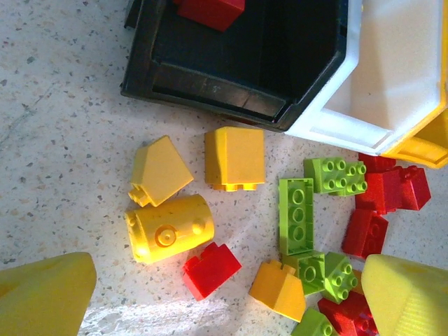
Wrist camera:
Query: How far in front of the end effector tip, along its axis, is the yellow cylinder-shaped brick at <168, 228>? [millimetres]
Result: 58
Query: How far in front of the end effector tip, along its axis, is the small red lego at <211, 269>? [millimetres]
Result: 56
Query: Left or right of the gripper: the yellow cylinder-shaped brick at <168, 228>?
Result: left
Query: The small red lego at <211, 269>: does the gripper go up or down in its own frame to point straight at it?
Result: down
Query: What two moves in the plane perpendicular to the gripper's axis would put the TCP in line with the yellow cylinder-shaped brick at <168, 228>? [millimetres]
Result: left: 35 and down: 32
